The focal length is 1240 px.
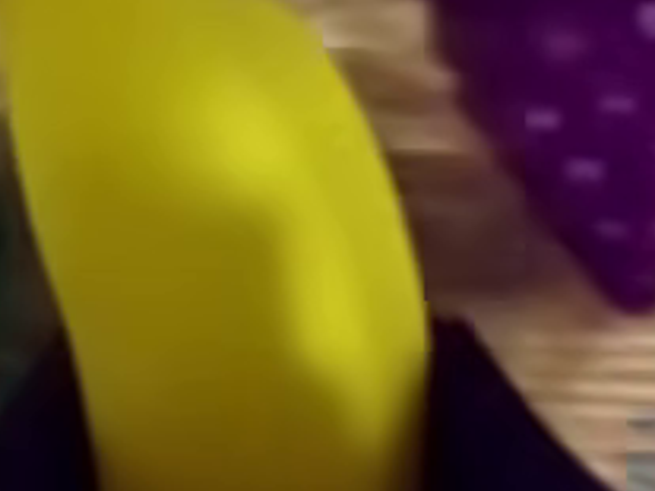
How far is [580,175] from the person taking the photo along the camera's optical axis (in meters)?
0.230

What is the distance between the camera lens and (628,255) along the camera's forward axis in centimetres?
23.9

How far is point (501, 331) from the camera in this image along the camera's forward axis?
0.268 metres

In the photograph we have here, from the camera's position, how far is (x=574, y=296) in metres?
0.265

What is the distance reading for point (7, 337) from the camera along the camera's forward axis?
0.861 ft

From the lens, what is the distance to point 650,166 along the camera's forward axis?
0.225m

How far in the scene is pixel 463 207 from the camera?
0.265 metres

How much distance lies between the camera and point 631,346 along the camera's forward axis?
0.867ft

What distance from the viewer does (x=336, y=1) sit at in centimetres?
25.8

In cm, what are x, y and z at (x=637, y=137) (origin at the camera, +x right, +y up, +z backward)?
(5.7, 1.9, -22.2)

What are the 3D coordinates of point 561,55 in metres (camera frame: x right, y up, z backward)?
(0.042, 0.034, -0.217)

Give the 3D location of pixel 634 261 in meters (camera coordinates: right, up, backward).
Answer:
(0.061, -0.004, -0.239)
